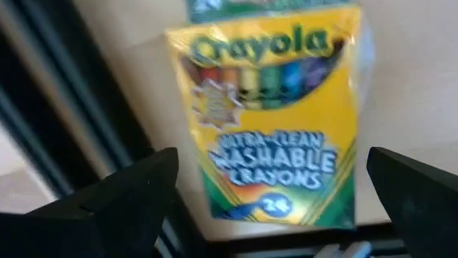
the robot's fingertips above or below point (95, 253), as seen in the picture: above
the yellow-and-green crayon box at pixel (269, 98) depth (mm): 106
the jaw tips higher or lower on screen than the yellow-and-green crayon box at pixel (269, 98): lower
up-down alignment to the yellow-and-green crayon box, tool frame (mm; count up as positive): 25
